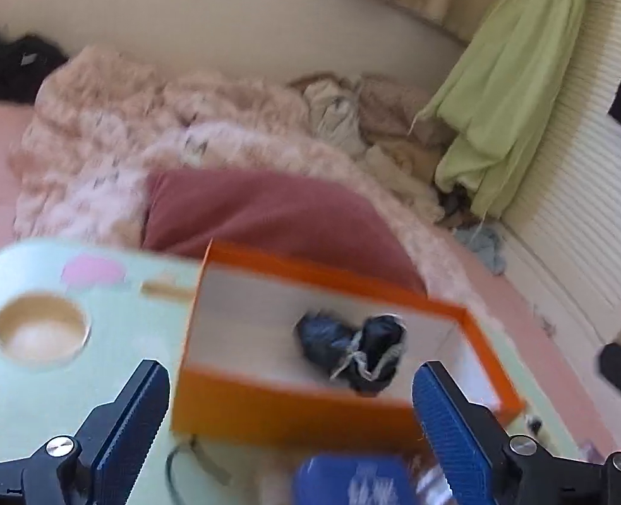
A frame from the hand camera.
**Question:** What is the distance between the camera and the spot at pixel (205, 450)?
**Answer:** around 21.4 cm

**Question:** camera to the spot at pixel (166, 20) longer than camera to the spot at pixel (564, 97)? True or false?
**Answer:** true

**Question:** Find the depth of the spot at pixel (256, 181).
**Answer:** around 51.1 cm

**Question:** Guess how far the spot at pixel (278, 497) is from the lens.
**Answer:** around 16.7 cm

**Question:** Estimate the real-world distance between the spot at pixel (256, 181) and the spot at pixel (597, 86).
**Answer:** around 100.8 cm

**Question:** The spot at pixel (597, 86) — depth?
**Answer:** around 80.3 cm

